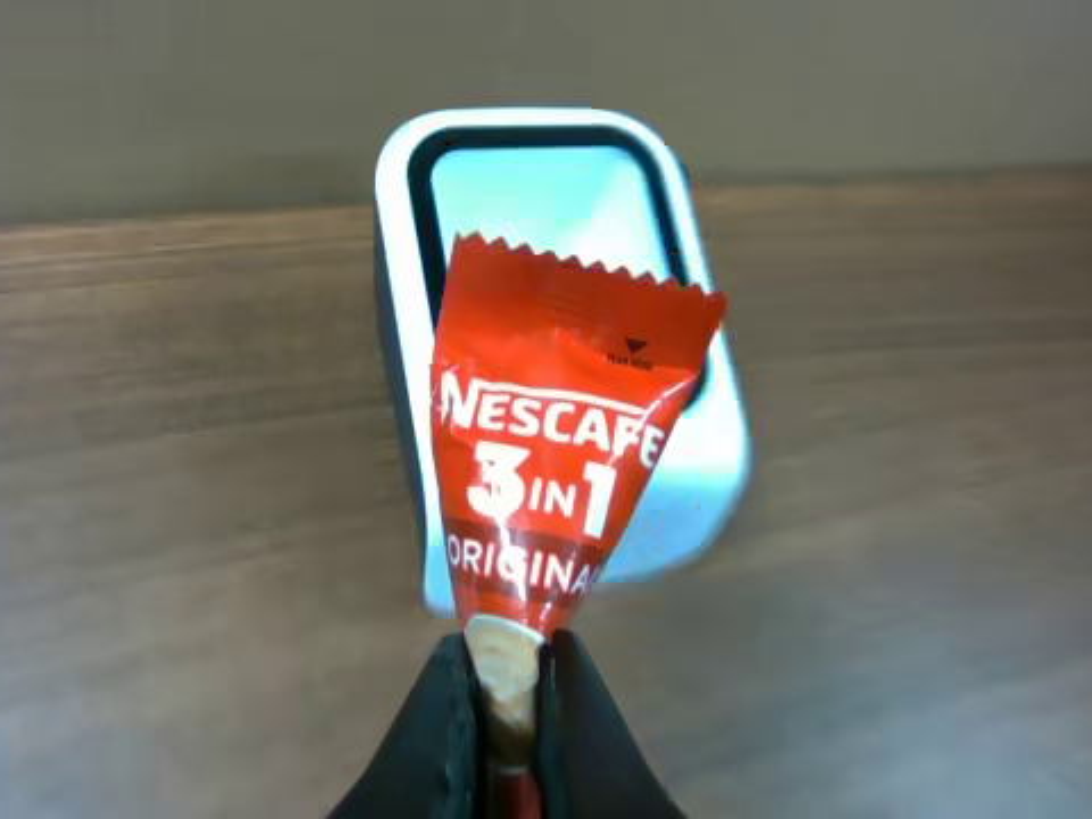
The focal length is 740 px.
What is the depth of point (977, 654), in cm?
24.9
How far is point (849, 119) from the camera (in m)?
0.352
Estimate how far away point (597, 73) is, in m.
0.293
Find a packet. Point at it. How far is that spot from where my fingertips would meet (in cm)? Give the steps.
Where the fingertips would meet: at (513, 672), depth ~ 9.5 cm
Packet: at (572, 344), depth ~ 9.4 cm
Ahead = object depth - fingertip depth = 9.4 - 9.5 = -0.1 cm
Right of the fingertips ~ 0.8 cm
Down from the fingertips ~ -4.2 cm
Distance = sqrt(ahead**2 + right**2 + down**2) = sqrt((-0.1)**2 + 0.8**2 + (-4.2)**2) = 4.3 cm
